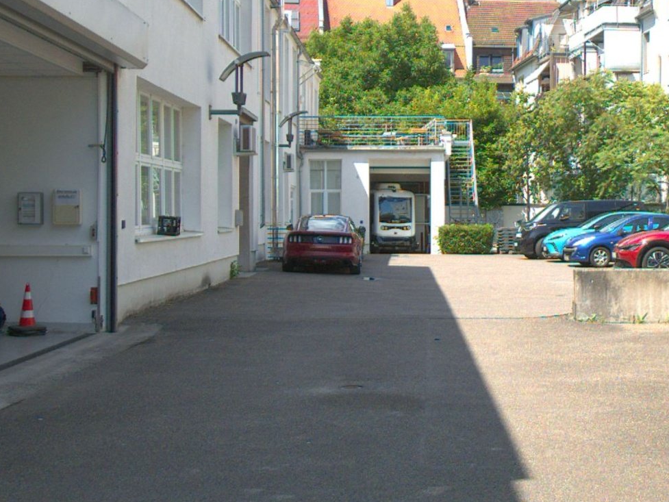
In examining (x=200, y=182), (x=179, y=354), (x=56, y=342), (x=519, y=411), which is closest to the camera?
(x=519, y=411)

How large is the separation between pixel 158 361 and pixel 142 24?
587cm

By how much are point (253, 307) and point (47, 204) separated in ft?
12.0

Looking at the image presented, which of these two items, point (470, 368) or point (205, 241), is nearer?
point (470, 368)

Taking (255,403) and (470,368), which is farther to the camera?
(470,368)

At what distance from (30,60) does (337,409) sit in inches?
243

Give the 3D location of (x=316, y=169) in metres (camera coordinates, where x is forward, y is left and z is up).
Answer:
(44.06, 0.71, 3.08)

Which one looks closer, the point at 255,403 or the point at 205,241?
the point at 255,403

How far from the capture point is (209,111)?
67.7 feet

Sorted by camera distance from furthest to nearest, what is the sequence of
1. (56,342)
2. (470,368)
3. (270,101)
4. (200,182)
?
(270,101)
(200,182)
(56,342)
(470,368)

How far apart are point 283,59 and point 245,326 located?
26979mm

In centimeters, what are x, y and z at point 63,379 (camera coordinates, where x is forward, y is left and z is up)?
(1025, 245, -111)

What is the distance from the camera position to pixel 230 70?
67.9 feet

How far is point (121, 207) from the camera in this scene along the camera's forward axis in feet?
47.3

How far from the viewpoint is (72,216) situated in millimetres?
13940

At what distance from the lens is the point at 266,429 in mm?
7737

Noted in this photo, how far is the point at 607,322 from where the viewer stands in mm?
14053

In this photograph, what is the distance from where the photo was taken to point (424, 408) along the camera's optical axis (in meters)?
8.46

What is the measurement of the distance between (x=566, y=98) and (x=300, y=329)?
3743 cm

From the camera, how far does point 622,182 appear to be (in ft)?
164

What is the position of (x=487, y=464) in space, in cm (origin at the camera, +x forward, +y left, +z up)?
(640, -88, -118)

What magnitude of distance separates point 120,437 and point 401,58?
220 ft

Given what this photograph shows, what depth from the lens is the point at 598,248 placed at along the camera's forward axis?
30.8 meters
